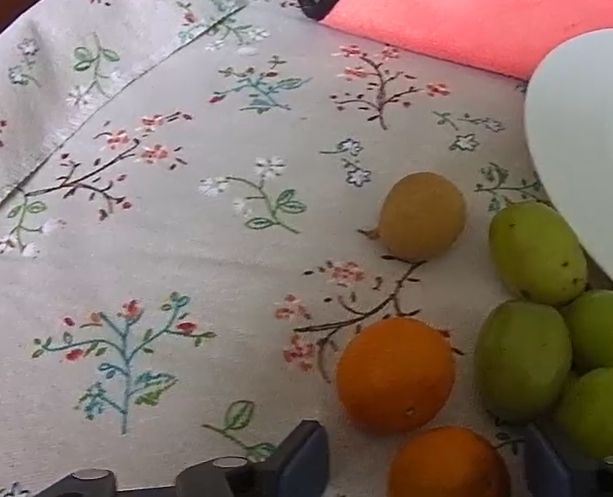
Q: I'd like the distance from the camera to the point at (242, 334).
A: 19.1 centimetres, roughly.
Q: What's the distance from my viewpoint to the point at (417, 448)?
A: The point at (417, 448) sits about 14.5 centimetres away.
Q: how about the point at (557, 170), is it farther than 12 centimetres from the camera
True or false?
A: true
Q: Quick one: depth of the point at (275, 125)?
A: 24.8 centimetres or so.
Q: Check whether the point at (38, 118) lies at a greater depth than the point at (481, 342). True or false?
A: true
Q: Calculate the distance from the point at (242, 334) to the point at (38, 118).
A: I'd say 13.1 centimetres.
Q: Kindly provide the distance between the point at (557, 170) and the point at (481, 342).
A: The distance is about 8.0 centimetres.
